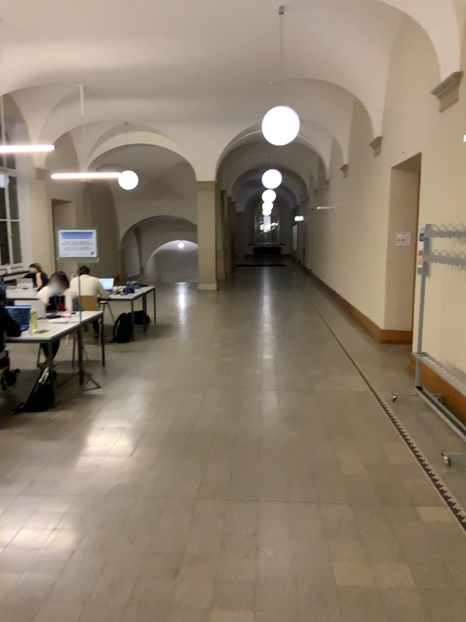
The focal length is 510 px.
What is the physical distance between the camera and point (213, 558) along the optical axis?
109 inches

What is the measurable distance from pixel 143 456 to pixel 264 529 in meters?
1.31

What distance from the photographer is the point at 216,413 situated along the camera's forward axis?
489cm

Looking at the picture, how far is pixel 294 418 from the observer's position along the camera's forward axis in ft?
15.6

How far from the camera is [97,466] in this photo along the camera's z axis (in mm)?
3820

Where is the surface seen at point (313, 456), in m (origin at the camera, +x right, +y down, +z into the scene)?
(0.63, 1.19, 4.01)

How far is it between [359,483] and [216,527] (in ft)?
3.66

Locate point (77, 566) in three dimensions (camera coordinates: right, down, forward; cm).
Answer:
(-80, 136, 268)

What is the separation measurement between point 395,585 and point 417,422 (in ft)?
7.37

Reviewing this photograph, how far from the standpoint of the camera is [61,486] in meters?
3.53

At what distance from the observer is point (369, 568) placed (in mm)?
2670

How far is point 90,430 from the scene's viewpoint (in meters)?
4.50

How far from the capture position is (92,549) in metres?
2.82

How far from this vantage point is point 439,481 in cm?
358

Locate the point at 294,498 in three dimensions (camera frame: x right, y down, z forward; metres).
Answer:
(0.41, 1.28, 3.39)
